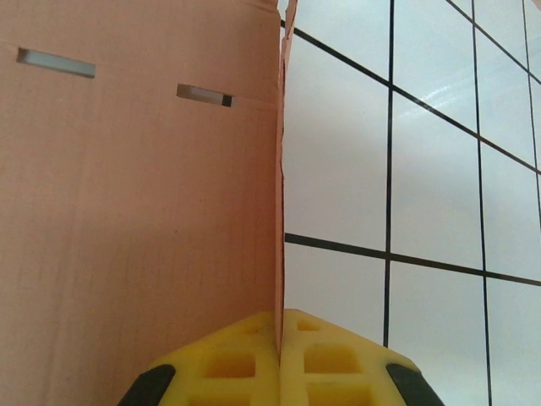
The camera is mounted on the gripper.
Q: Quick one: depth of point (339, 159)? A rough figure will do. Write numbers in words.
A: six inches
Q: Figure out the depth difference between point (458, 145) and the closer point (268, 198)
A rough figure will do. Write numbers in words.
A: four inches
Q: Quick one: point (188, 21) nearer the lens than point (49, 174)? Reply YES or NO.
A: NO
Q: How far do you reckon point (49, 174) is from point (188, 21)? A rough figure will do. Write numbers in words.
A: three inches
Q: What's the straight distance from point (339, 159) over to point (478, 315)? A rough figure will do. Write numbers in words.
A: six inches
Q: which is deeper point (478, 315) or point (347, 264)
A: point (478, 315)
